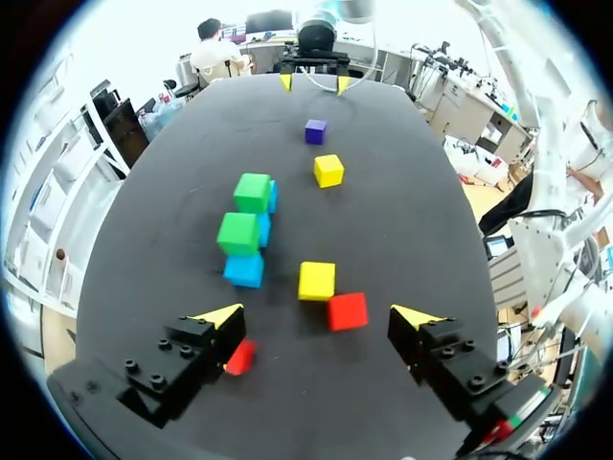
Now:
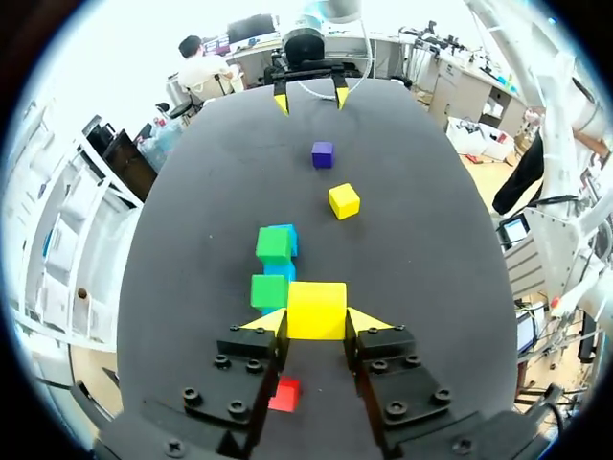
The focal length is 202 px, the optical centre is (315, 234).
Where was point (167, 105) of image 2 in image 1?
[174, 83]
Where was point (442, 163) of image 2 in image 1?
[431, 159]
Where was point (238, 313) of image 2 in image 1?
[204, 265]
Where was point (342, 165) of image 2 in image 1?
[332, 144]
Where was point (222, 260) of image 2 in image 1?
[199, 212]
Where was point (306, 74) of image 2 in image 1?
[313, 61]
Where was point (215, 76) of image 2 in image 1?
[226, 62]
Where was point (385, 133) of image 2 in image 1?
[378, 125]
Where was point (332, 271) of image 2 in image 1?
[307, 234]
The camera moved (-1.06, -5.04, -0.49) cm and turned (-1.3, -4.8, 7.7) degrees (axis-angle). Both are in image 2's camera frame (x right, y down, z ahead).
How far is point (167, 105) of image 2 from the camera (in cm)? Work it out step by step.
Same point in image 1: (174, 83)
Lens distortion: too large to triangulate
Depth ≈ 128.6 cm
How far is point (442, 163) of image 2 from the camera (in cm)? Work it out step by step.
Same point in image 1: (431, 159)
Lens distortion: too large to triangulate
Depth ≈ 31.1 cm
